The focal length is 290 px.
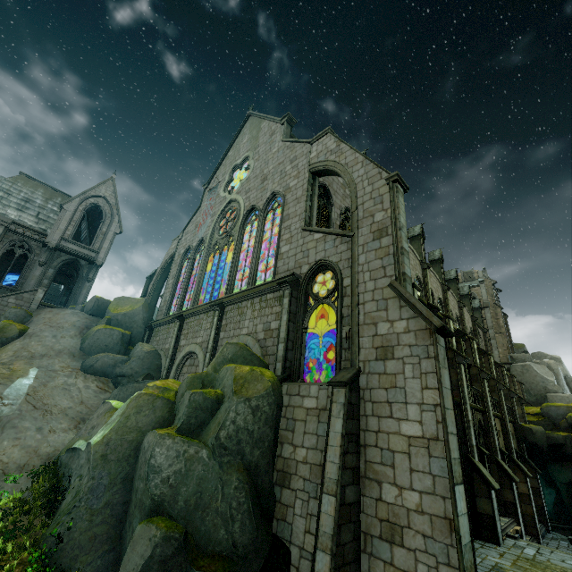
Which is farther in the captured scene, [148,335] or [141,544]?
[148,335]

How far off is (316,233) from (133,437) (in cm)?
1117

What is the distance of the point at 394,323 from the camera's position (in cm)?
946

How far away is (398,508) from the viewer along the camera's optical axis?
7.50m

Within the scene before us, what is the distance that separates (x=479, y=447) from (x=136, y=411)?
66.8ft

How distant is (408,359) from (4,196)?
113ft

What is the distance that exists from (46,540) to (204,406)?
542 cm

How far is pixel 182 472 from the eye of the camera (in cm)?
796

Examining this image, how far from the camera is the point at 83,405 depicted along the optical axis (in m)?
14.6

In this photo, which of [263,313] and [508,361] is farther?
[508,361]

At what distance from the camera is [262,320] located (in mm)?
14156

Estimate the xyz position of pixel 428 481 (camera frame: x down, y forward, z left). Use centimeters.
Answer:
(496, 726, -362)

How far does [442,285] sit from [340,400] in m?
28.9

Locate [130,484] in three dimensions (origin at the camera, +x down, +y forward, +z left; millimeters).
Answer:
(6193, 8906, 4857)

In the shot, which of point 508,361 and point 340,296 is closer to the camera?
point 340,296

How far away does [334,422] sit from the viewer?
8.69m

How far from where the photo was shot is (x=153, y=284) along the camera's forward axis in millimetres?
28422

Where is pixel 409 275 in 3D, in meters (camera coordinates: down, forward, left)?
(-0.37, 10.27, -4.45)

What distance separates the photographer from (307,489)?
8.66m

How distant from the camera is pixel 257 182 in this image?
68.5 ft

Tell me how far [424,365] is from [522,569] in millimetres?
11460

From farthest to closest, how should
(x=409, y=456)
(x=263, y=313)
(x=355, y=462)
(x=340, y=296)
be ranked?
(x=263, y=313) → (x=340, y=296) → (x=355, y=462) → (x=409, y=456)

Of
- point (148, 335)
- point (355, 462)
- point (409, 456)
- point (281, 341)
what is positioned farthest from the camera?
point (148, 335)
